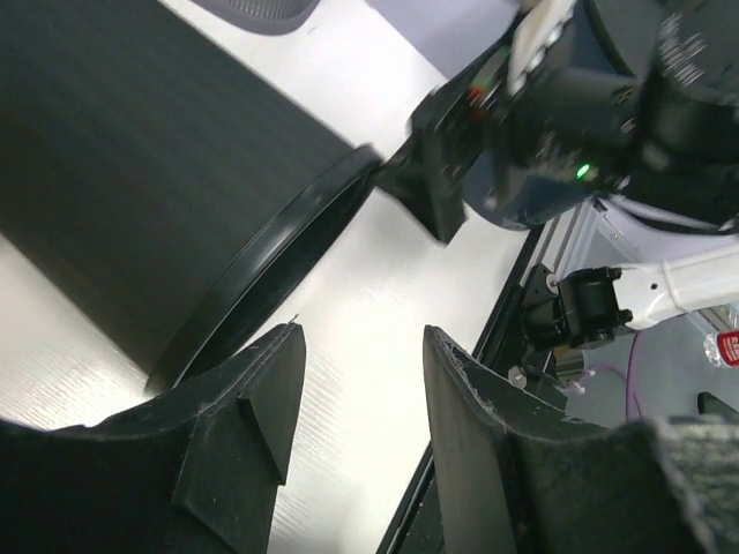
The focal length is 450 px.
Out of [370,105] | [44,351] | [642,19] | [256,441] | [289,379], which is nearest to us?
[256,441]

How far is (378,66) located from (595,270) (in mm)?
403

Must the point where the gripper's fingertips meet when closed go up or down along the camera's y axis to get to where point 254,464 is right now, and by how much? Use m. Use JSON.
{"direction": "down", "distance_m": 0.021}

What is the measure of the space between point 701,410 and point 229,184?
820mm

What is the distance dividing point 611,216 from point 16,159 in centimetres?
80.2

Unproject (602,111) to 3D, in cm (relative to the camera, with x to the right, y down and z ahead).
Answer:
(10.9, -8.1, 21.4)

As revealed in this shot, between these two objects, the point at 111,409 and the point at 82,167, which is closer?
the point at 82,167

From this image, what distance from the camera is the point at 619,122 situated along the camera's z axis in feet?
0.687

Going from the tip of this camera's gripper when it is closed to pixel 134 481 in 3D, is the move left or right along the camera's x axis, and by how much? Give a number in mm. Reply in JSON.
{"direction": "left", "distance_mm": 23}

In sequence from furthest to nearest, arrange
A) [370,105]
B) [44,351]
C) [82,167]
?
[370,105] > [44,351] > [82,167]

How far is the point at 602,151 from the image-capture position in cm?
21.6

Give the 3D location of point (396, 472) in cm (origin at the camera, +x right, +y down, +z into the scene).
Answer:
(2.3, 19.8, 46.6)

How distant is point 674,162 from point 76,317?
0.430 metres

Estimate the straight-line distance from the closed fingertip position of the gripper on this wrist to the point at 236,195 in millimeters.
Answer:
125

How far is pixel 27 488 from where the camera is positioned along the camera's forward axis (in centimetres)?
3.8

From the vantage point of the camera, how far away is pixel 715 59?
145 millimetres

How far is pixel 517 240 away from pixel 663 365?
32.8 centimetres

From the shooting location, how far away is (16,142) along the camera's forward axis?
0.241 m

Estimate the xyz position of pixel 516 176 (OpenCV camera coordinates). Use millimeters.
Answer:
(81, -60, 257)

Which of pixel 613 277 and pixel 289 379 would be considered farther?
pixel 613 277

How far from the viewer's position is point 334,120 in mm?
570

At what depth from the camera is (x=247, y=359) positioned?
107mm

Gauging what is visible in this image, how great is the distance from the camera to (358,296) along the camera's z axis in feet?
1.665

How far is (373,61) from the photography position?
637 millimetres

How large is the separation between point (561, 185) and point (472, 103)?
0.384 metres

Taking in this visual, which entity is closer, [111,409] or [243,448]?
[243,448]

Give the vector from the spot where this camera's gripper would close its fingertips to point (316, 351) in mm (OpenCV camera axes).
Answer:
(-54, 56, 316)
